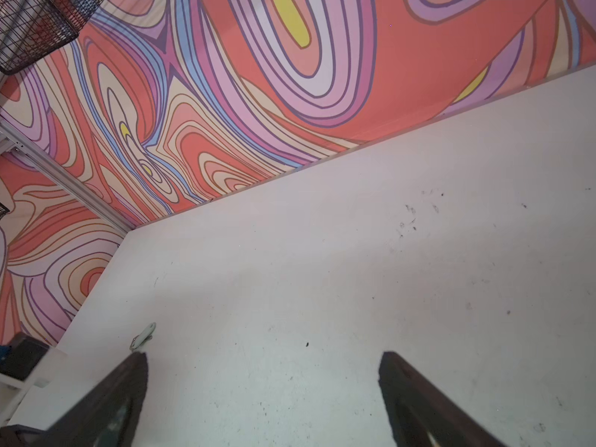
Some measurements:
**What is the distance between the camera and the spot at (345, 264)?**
0.340 m

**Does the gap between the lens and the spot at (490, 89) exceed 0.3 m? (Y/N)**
Y

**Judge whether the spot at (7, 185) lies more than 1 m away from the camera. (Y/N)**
N

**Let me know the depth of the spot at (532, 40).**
0.383 m

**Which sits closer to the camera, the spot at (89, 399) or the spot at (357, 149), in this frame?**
the spot at (89, 399)

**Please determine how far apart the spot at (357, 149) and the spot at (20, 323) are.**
0.879 m

